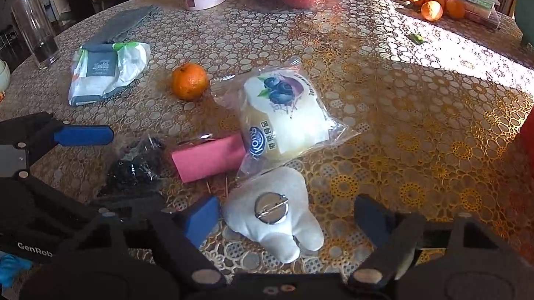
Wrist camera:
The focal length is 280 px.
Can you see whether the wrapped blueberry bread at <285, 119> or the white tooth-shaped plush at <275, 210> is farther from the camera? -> the wrapped blueberry bread
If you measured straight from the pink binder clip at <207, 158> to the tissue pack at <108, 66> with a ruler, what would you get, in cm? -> 19.5 cm
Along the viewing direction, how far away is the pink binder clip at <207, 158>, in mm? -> 178 mm
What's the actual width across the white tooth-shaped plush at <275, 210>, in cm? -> 4.2 cm
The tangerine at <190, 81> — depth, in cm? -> 23.4 cm
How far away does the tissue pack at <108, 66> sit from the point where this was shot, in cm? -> 25.9 cm
